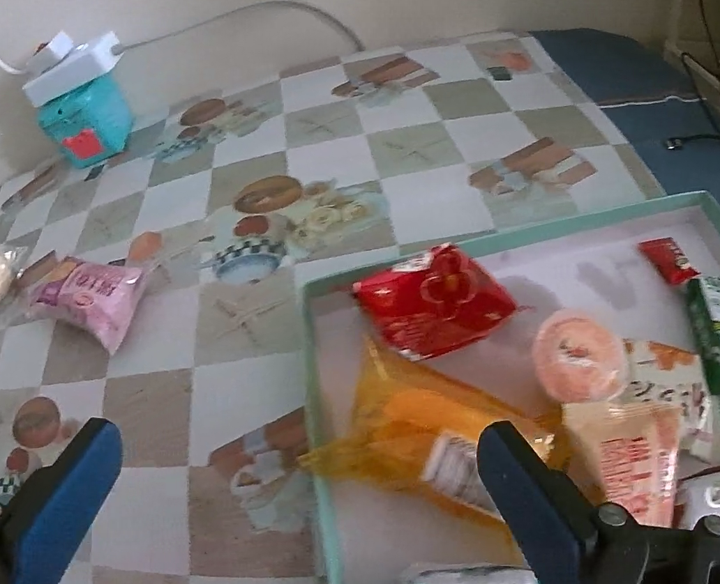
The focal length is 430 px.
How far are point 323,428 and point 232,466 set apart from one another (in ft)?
0.183

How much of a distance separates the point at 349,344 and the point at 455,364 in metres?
0.059

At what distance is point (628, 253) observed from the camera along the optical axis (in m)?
0.242

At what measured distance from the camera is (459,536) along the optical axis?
0.171 meters

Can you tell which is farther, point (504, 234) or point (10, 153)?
point (10, 153)

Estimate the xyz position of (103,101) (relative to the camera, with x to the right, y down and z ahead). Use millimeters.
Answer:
(-259, -203, 355)

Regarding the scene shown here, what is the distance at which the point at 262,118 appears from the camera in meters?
0.378

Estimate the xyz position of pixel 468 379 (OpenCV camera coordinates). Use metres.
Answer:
(0.057, 0.045, 0.214)

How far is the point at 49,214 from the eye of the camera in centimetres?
36.2

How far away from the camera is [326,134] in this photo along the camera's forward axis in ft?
1.142

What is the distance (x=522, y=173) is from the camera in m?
0.292

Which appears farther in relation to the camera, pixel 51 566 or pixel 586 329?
pixel 586 329

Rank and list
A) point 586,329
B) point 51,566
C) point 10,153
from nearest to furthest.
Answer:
point 51,566 → point 586,329 → point 10,153

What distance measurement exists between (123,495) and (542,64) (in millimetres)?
513

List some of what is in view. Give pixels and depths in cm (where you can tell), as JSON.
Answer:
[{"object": "orange-yellow bag", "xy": [418, 432], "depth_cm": 15.5}, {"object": "teal box", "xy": [89, 123], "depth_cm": 35.0}, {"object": "round pink-orange cup", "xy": [577, 355], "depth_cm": 17.4}, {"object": "red packet", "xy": [431, 307], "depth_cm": 19.0}, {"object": "small red sachet", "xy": [668, 258]}, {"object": "teal-rimmed tray", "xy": [324, 488], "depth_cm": 17.1}]

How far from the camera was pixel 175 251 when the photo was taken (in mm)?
297

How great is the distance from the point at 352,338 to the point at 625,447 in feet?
0.498

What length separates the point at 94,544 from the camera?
181 mm
